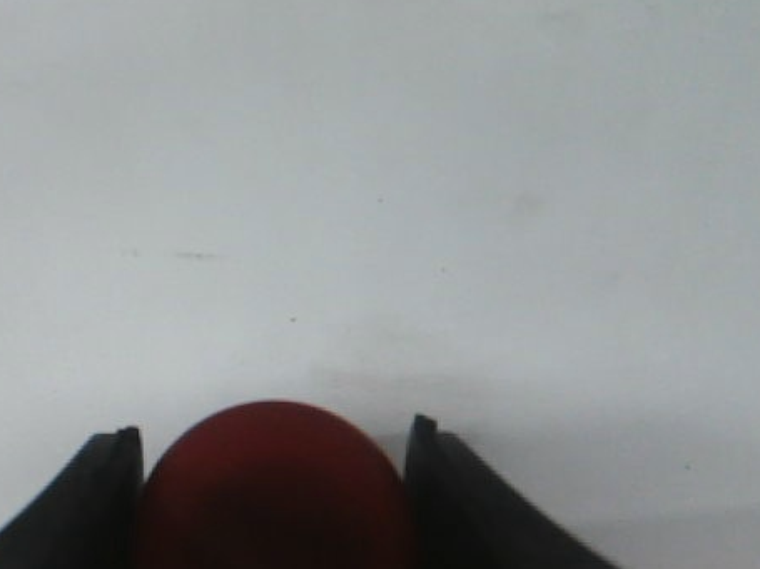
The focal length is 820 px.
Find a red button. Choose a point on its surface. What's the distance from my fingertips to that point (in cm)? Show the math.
Where the fingertips would meet: at (268, 537), depth ≈ 11.6 cm
Red button: at (274, 549), depth ≈ 9.8 cm
Forward = object depth - fingertip depth = 9.8 - 11.6 = -1.8 cm
Right of the fingertips ≈ 0.1 cm
Down from the fingertips ≈ -0.4 cm
Distance = √(forward² + right² + down²) = √((-1.8)² + 0.1² + (-0.4)²) = 1.8 cm
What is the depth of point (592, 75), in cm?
19.6
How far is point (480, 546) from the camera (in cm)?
8.2
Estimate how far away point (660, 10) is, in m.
0.201
